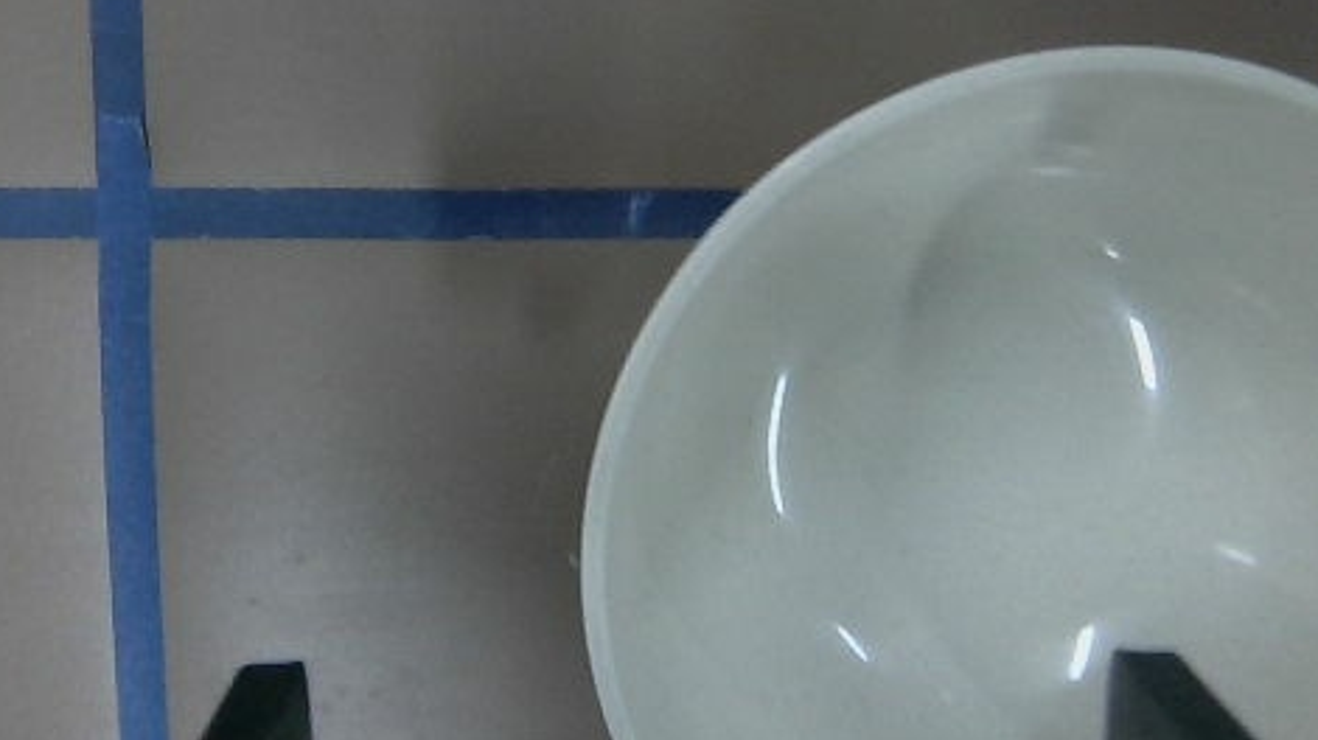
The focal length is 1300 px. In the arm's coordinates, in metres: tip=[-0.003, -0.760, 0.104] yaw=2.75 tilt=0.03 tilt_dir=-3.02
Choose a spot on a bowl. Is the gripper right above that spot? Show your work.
Bowl: pixel (1086, 354)
Where the gripper would land: (654, 457)
Error right in the picture ~ 0.083 m
Error up in the picture ~ 0.019 m
Picture right, in the arm's axes = (cos(yaw), sin(yaw)) = (cos(2.75), sin(2.75)) = (-0.924, 0.382)
Picture up, in the arm's axes = (-sin(yaw), cos(yaw)) = (-0.382, -0.924)
Move = error right * picture right + error up * picture up = 0.083 * (-0.924, 0.382) + 0.019 * (-0.382, -0.924) = (-0.084, 0.014) m
Goal = tip + move = (-0.003, -0.760) + (-0.084, 0.014) = (-0.087, -0.746) m
Distance to move = sqrt((-0.084)**2 + 0.014**2) = 0.085 m
Lined up (within 0.02 m)? 0.085 >= 0.02, so no
